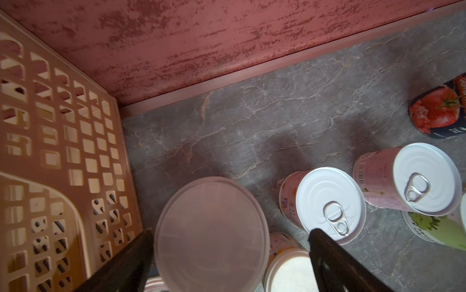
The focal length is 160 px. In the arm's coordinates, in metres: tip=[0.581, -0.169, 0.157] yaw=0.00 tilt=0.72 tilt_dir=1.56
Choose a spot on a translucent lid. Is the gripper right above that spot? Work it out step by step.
Translucent lid: pixel (211, 234)
Going straight down, the gripper lands at: (231, 237)
Error right in the image ~ -0.011 m
Error up in the image ~ 0.002 m
Image right, in the arm's axes = (cos(yaw), sin(yaw)) = (cos(0.00), sin(0.00)) = (1.000, 0.000)
Image up, in the arm's axes = (-sin(yaw), cos(yaw)) = (0.000, 1.000)
Move = error right * image right + error up * image up = -0.011 * (1.000, 0.000) + 0.002 * (0.000, 1.000) = (-0.011, 0.002) m
Goal = tip + move = (0.581, -0.169) + (-0.011, 0.002) = (0.570, -0.167) m
Length of the move = sqrt((-0.011)**2 + 0.002**2) = 0.011 m
Lined up (within 0.02 m)? 0.011 < 0.02, so yes
